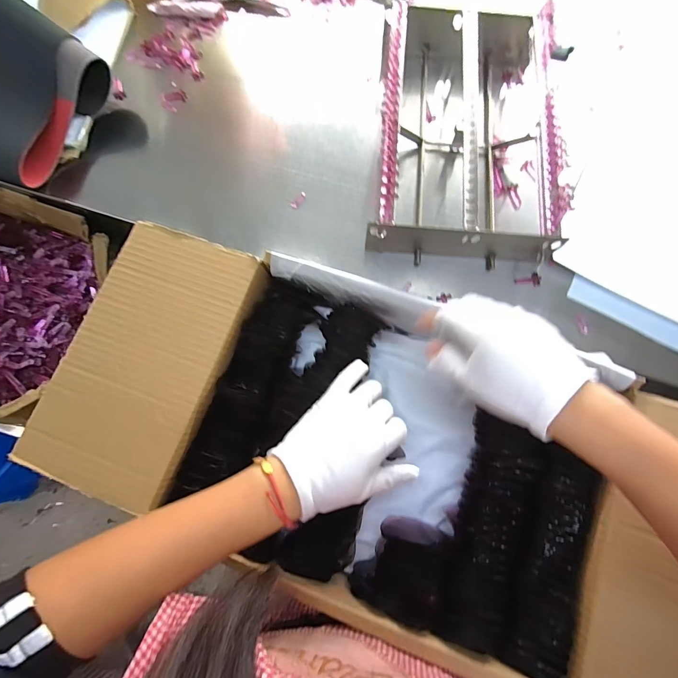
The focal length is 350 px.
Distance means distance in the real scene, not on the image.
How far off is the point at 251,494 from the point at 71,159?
1.547ft

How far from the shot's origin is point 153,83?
2.128 feet

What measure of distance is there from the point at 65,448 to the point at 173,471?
10.5 centimetres

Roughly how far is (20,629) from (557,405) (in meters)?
0.35

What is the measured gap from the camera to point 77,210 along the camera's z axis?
1.510 ft

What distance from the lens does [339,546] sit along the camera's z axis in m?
0.35

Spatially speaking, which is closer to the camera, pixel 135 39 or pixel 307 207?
pixel 307 207

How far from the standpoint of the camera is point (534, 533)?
1.112 ft

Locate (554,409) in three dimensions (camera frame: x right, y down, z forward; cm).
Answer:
(14.0, 4.6, 22.1)

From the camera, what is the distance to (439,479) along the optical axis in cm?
38.0

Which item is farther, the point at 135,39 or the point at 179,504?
the point at 135,39

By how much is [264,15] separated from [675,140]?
2.203 ft

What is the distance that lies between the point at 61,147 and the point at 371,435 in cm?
50.0

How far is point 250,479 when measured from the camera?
284mm

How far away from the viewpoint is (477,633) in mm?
316

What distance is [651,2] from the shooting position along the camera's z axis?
47.2 centimetres

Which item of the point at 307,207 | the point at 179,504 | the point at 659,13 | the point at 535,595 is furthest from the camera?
the point at 659,13

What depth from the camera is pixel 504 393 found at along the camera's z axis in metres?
0.24

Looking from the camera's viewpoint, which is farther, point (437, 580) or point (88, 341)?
point (88, 341)

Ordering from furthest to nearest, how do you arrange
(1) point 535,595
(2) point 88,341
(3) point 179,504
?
(2) point 88,341, (1) point 535,595, (3) point 179,504

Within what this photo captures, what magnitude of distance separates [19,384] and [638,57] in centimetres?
96.0

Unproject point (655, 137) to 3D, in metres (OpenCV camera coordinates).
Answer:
(0.522, -0.332, 0.555)

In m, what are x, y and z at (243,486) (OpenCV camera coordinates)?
(-0.074, 0.115, 0.282)
